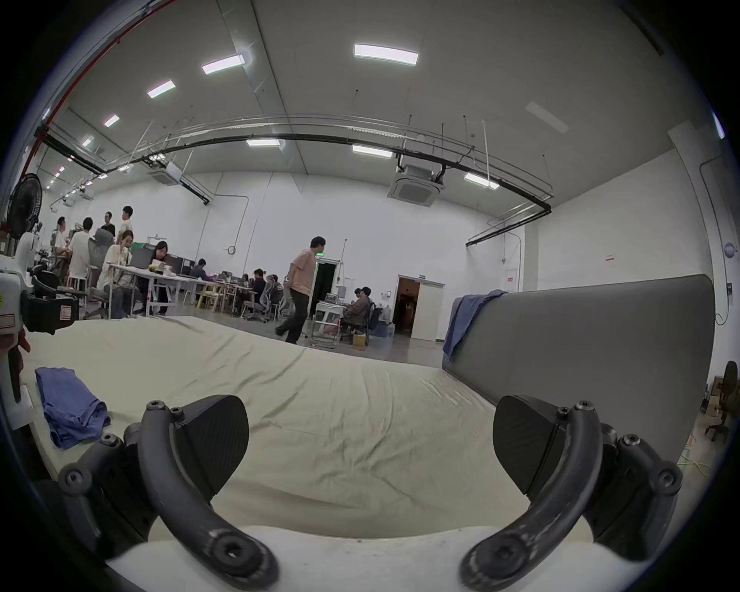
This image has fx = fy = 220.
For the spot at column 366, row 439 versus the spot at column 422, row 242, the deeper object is the spot at column 422, row 242.
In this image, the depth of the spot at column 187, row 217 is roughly 6.80 meters.
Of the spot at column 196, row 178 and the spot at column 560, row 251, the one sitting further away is the spot at column 196, row 178.
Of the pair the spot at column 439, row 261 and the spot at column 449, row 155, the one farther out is the spot at column 439, row 261.
